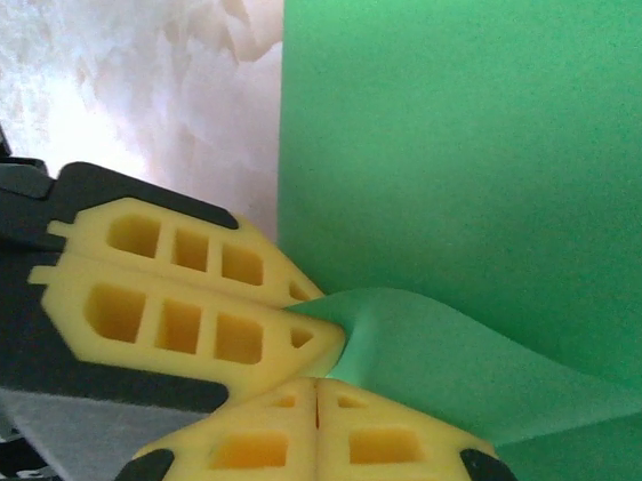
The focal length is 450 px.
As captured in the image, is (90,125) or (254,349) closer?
(254,349)

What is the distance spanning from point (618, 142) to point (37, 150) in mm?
335

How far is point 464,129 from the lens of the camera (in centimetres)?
8.2

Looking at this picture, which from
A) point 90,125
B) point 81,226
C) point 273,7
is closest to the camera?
point 81,226

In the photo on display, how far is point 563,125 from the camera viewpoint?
70 millimetres

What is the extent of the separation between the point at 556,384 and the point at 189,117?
0.427ft

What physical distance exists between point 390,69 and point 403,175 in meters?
0.02

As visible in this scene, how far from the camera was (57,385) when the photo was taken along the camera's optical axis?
0.07 metres

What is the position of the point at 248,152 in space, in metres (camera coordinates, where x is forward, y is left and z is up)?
(0.129, 0.021, 0.025)

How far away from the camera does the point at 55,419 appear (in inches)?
2.84

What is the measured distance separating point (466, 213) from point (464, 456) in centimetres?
4.2

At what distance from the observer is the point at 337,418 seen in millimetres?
74

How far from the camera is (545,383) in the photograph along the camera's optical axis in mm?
72

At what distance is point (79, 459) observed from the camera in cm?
8.5

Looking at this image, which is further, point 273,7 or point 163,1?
point 163,1

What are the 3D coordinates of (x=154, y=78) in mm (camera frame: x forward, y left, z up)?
(163, 61, 60)

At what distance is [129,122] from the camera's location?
0.18 meters
